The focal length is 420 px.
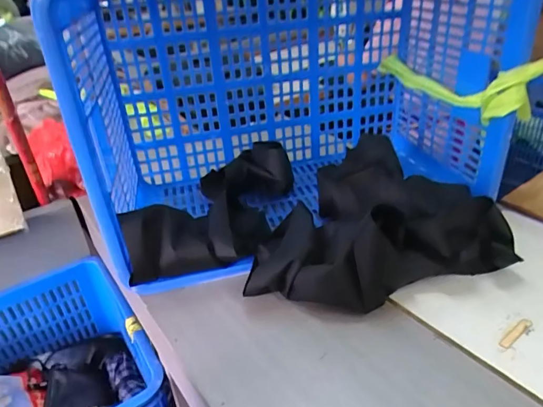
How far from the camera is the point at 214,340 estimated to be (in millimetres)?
535

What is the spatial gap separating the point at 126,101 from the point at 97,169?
0.853 ft

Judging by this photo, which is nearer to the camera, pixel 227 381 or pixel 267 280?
pixel 227 381

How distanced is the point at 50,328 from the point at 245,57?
2.345 ft

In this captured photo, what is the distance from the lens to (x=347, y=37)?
0.806 m

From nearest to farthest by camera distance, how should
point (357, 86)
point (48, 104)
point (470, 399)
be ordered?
point (470, 399) < point (357, 86) < point (48, 104)

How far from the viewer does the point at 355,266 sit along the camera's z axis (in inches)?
20.90

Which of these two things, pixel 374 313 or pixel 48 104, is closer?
pixel 374 313

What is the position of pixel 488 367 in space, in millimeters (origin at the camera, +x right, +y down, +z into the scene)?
(243, 184, 465)

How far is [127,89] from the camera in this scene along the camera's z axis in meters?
0.756

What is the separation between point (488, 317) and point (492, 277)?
7.8 cm

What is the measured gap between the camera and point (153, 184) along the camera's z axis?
2.721 ft

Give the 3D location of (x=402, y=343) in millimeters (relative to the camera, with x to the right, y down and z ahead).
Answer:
(156, 168, 496)

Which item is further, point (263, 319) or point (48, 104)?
point (48, 104)

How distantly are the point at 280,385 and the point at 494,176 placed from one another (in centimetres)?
46.7

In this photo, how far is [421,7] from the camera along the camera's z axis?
76.0 centimetres

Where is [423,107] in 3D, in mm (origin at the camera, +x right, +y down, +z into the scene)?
(302, -192, 825)

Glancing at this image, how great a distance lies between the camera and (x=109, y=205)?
0.553m

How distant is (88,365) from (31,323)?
0.164 meters

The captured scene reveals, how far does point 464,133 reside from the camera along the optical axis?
29.20 inches

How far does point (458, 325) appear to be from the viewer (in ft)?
1.686

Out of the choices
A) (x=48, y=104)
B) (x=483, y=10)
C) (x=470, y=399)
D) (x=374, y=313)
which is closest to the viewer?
(x=470, y=399)

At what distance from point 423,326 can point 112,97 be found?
0.623m
